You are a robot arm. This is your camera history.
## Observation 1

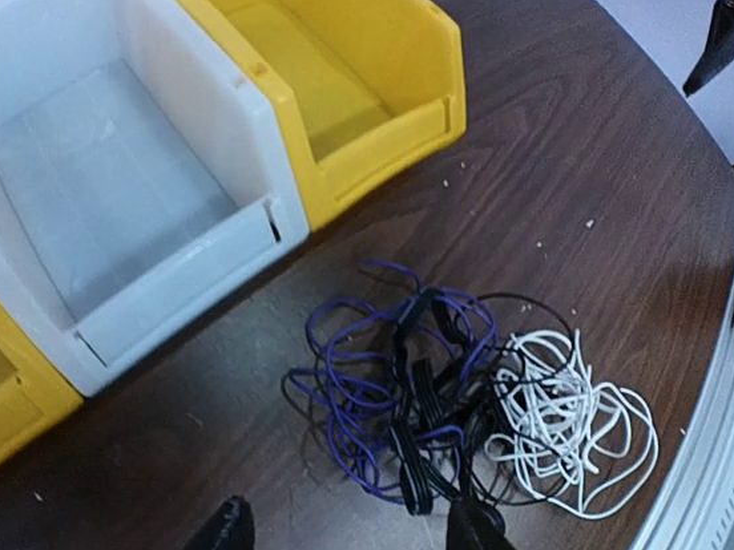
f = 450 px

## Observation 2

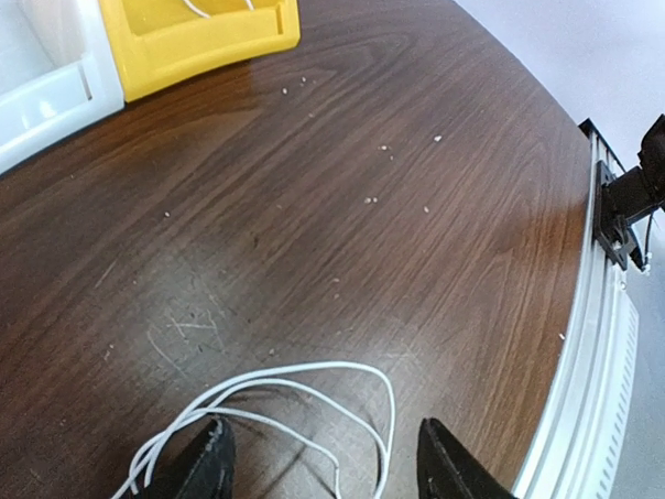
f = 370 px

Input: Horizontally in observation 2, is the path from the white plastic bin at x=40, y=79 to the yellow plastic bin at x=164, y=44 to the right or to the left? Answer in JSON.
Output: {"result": "right"}
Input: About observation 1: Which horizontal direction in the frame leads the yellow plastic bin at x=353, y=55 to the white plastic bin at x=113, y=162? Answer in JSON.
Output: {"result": "left"}
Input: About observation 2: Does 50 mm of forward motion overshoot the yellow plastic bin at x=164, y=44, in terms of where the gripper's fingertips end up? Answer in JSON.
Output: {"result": false}
